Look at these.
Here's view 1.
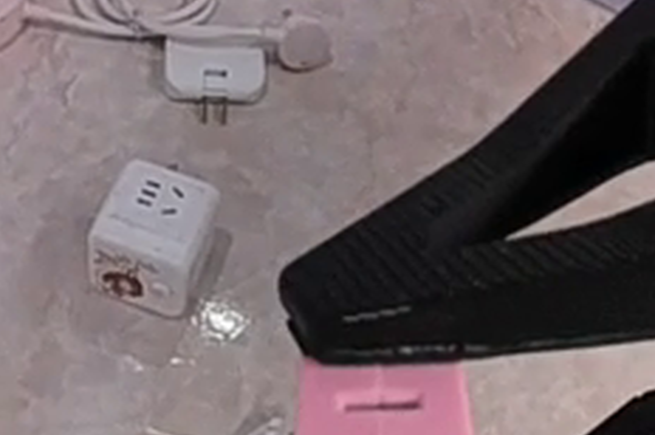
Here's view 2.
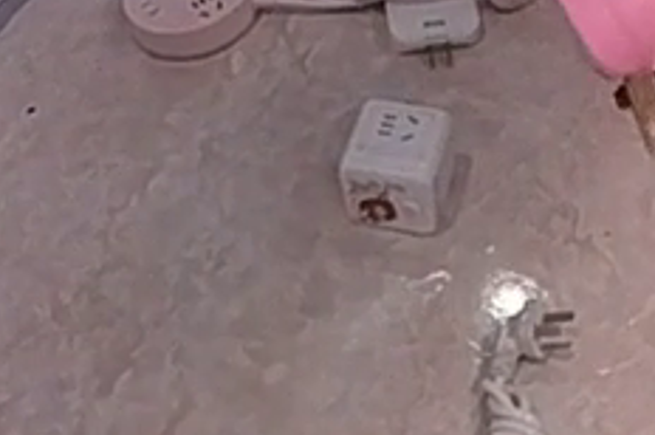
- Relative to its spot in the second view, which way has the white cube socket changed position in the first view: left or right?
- left
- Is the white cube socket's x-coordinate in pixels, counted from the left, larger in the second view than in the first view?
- yes
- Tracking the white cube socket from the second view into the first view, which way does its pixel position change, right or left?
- left
